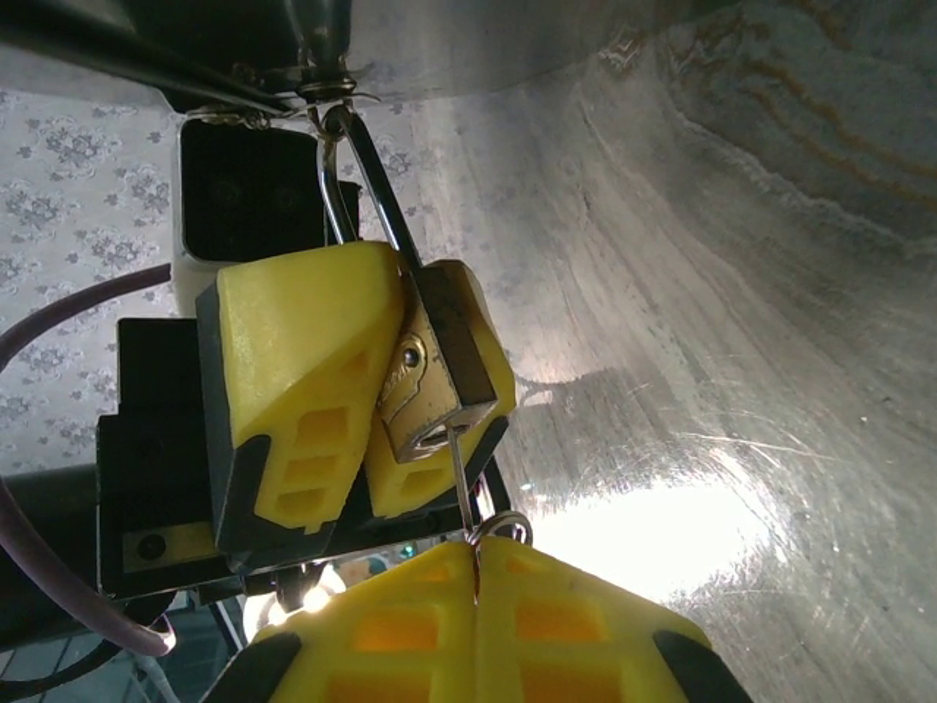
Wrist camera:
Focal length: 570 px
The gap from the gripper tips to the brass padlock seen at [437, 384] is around three centimetres.
